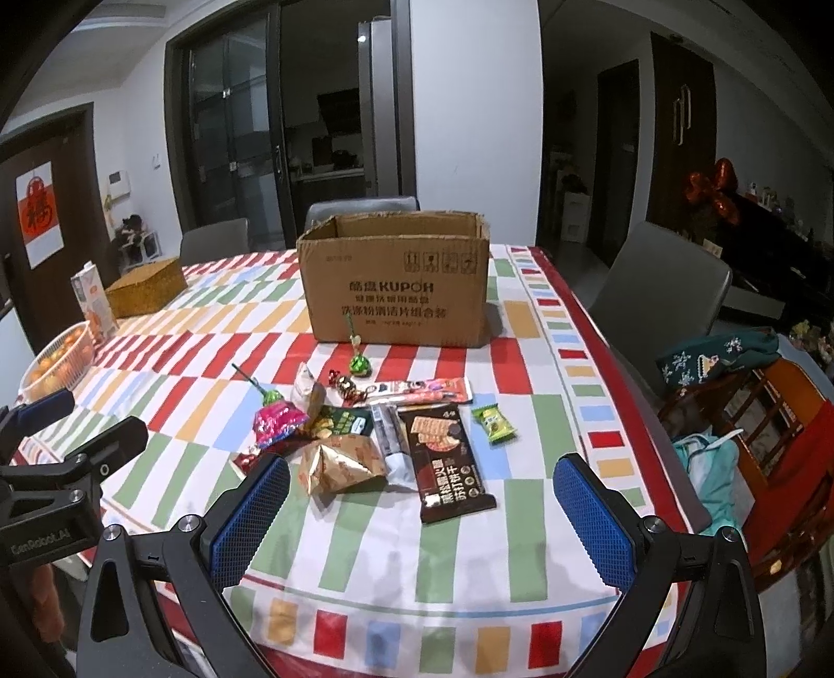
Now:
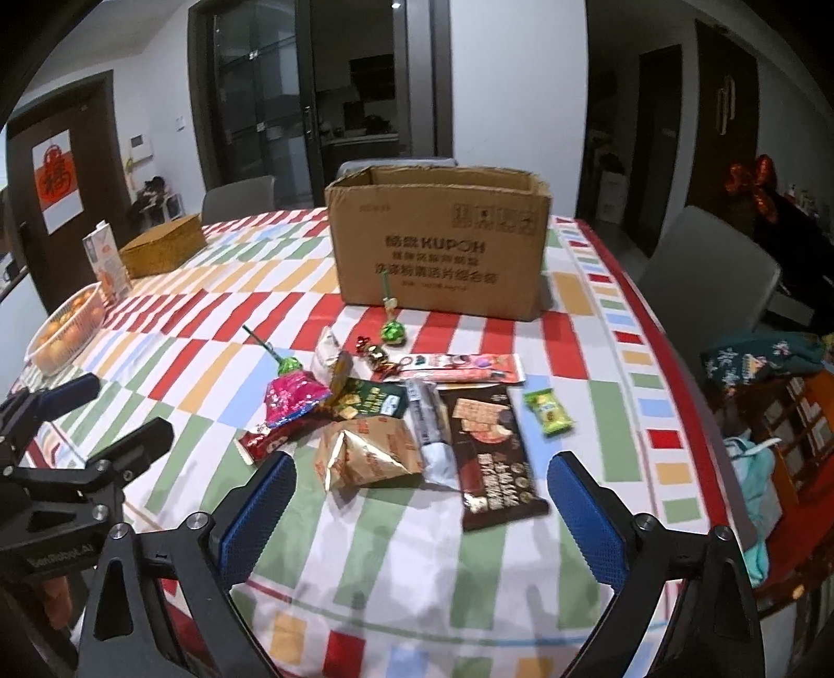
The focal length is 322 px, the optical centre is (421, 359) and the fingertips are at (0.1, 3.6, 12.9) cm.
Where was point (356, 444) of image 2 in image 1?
[330, 456]
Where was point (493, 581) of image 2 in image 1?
[451, 564]
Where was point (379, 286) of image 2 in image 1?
[345, 325]
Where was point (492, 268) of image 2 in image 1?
[441, 304]
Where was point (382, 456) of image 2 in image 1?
[351, 463]
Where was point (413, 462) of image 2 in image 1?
[376, 467]
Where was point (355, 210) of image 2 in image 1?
[322, 261]
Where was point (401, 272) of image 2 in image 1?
[364, 312]
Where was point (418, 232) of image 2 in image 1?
[376, 278]
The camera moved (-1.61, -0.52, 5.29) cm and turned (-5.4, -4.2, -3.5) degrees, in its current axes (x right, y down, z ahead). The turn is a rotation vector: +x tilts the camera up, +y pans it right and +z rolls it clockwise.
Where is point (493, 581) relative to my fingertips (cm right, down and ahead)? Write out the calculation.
Same point in image 1: (451, 564)
Lens distortion: too large to triangulate
Depth ≈ 16.0 cm
Right of the camera ≈ 4.5 cm
Down from the camera ≈ 13.7 cm
From the fingertips = (right, down, depth) − fingertips = (4.5, 13.7, 16.0) − (0.1, 3.6, 12.9) = (4.4, 10.1, 3.1) cm
Is that point where the fingertips would close? no
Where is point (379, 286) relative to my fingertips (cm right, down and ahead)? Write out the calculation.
Same point in image 1: (345, 325)
Lens distortion: small
With the camera's turn undone = (345, 325) rotated by (5.4, 4.2, 3.5) degrees = (372, 291)
Parallax in x = 372 − 379 = -7 px, too small to triangulate
Depth ≈ 36.0 cm
Right of the camera ≈ -4.8 cm
Down from the camera ≈ -8.4 cm
From the fingertips = (right, down, depth) − fingertips = (-4.8, -8.4, 36.0) − (0.1, 3.6, 12.9) = (-4.9, -12.0, 23.1) cm
Is that point where the fingertips would close? no
